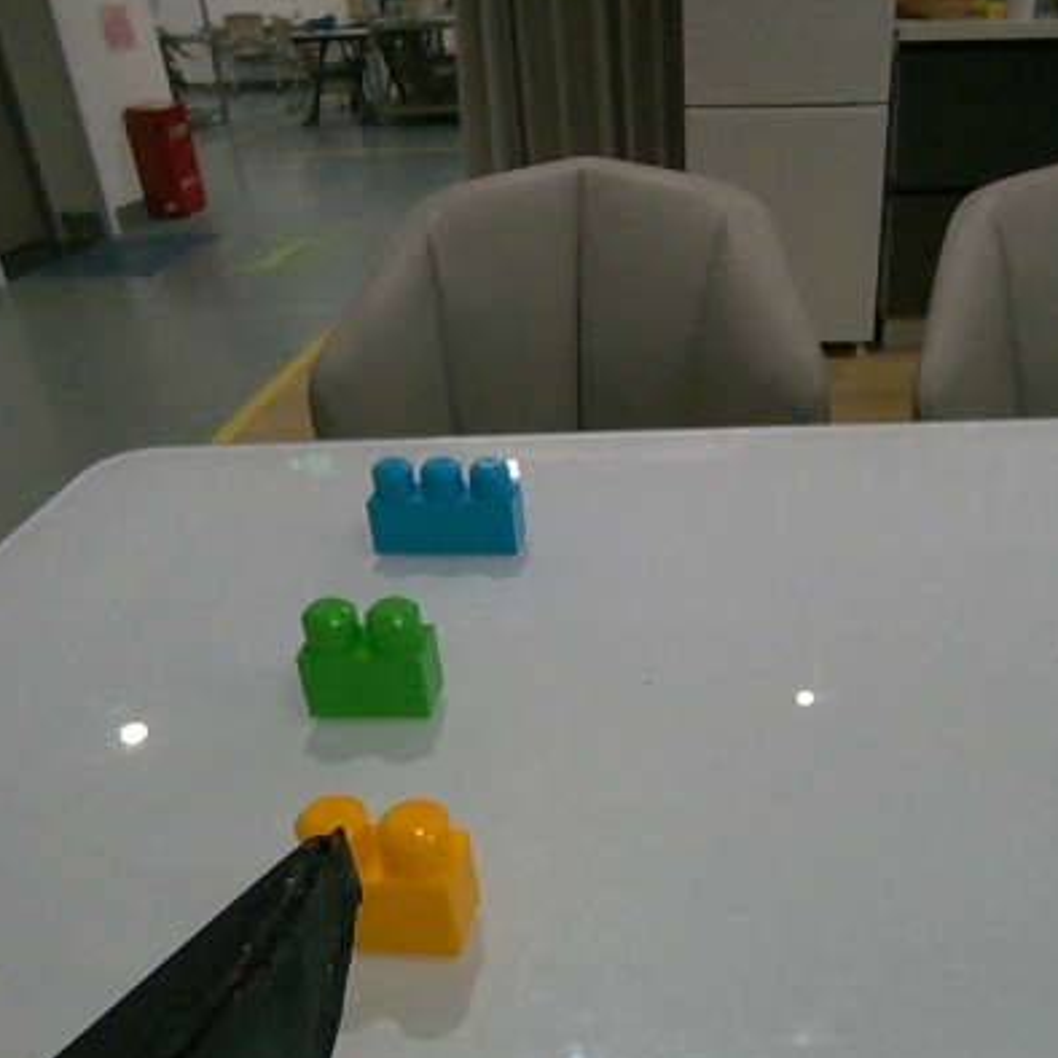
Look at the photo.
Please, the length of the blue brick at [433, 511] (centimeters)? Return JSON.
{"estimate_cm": 9.9}

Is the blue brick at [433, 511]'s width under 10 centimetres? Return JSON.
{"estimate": true}

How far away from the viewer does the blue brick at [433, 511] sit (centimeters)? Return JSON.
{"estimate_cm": 68.9}

